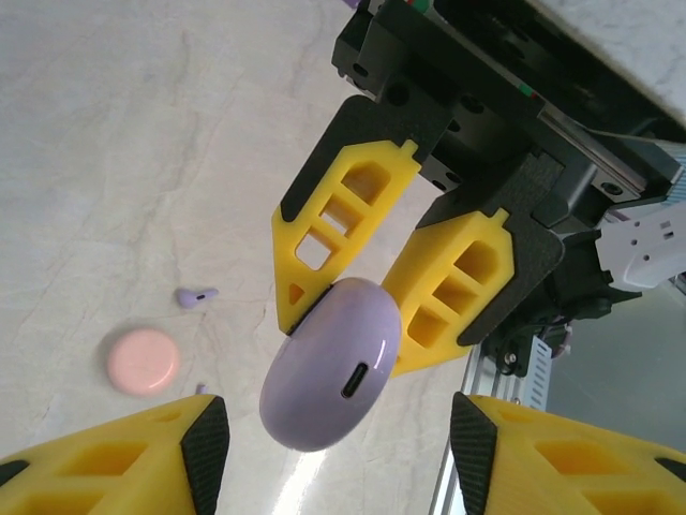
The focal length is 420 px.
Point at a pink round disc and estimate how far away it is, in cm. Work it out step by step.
Location: (143, 362)
Edge pixels: (143, 328), (143, 395)
Apparent size = 395 - 328 = 67 px
Real size ≈ 4.8 cm
Distance = focal length · real size / apparent size = 420 · 4.8 / 67 = 30.1 cm
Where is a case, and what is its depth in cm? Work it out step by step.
Location: (330, 370)
Edge pixels: (275, 440), (390, 296)
Apparent size = √((390 - 275)² + (440 - 296)²) = 184 px
Real size ≈ 4.4 cm
Distance = focal length · real size / apparent size = 420 · 4.4 / 184 = 10.0 cm
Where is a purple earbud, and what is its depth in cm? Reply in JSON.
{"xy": [195, 297], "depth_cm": 34.5}
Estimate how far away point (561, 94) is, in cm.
10.4
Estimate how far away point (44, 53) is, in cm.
36.0
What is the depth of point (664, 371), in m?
0.69
